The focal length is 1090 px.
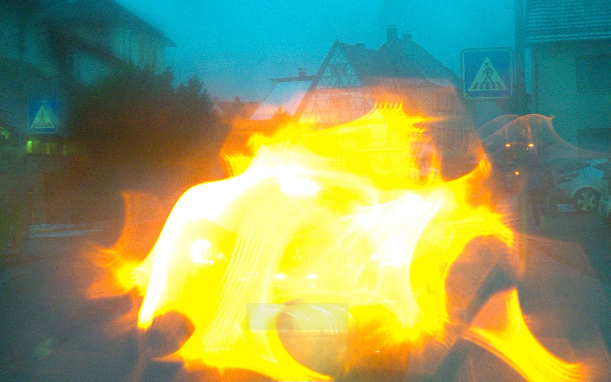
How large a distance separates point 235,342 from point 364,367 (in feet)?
2.85

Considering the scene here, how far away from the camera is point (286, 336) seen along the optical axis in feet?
23.5

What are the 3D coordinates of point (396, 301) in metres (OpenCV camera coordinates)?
(0.62, 0.75, 7.25)

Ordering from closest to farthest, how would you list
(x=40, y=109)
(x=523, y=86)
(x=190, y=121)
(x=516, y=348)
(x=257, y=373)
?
(x=257, y=373) → (x=516, y=348) → (x=523, y=86) → (x=40, y=109) → (x=190, y=121)

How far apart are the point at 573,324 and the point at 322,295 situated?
3.80 metres

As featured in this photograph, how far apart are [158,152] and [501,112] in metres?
18.3

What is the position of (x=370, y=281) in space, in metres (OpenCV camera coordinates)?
(0.45, 0.62, 7.28)

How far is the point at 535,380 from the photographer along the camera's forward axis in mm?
7973

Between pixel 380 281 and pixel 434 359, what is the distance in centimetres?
170

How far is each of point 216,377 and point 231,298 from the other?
0.52 meters

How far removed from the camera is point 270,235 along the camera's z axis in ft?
23.8

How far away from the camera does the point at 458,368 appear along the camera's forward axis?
7283 millimetres

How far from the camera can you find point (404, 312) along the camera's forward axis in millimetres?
7229

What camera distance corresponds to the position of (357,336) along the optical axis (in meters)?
7.17

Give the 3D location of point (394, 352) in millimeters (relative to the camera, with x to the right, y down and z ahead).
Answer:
(605, 1090, 7221)

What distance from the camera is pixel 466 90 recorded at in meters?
17.0

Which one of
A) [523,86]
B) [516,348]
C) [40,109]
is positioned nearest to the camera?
[516,348]

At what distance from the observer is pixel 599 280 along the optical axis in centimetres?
1343

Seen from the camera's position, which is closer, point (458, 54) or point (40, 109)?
point (458, 54)

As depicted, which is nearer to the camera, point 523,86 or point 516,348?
point 516,348

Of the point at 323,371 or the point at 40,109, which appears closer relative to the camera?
the point at 323,371

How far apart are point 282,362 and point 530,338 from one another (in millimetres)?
3186

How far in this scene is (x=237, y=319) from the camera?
7.22m
